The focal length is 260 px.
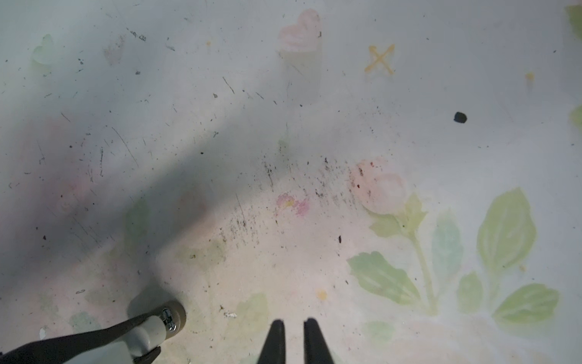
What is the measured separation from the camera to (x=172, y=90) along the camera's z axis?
24.6 centimetres

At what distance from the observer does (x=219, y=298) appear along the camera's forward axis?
22.4 centimetres

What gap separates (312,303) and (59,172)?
29.5 cm

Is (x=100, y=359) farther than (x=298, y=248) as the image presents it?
No

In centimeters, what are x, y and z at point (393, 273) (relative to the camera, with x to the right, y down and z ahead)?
(7.5, 6.3, 18.9)

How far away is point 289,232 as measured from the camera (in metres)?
0.210

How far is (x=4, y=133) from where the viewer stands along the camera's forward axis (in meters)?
0.305

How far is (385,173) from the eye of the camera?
0.193m

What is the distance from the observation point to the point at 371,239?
19.4cm

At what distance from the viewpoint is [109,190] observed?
0.856 feet

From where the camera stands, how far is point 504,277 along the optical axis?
0.562 ft

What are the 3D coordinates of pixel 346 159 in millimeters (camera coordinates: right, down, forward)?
(43, -16, 201)

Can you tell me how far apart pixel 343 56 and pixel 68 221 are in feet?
1.034

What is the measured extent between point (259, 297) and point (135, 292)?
0.128 meters

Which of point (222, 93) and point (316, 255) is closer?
point (316, 255)

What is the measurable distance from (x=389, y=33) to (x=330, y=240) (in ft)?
0.508

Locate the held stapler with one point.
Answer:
[152, 330]

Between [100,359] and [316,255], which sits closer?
[100,359]
